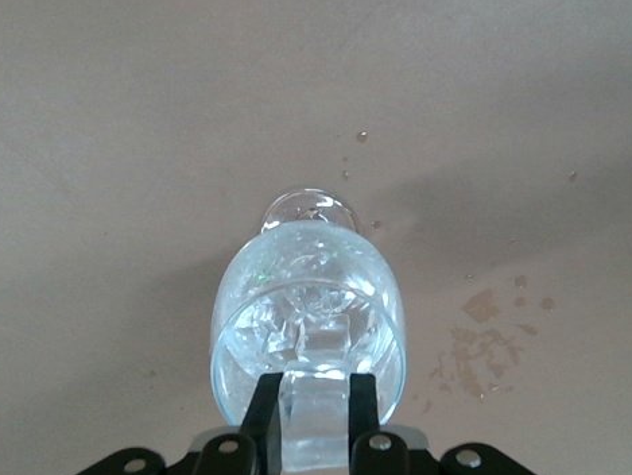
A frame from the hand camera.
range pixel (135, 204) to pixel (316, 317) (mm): 218
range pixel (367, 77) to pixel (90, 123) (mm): 183
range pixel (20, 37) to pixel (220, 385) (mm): 279
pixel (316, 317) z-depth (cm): 18
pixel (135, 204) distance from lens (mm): 357
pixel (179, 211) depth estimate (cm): 36
